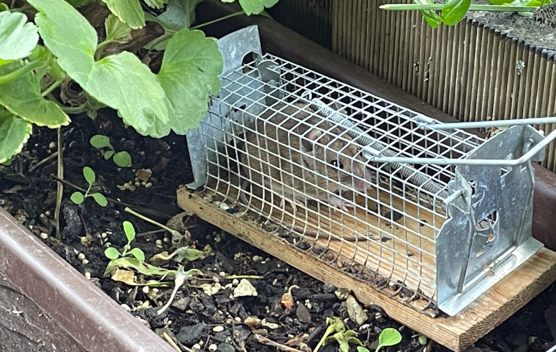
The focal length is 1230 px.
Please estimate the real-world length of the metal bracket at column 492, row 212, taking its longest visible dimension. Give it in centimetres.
I make the metal bracket at column 492, row 212 about 10.5 centimeters.
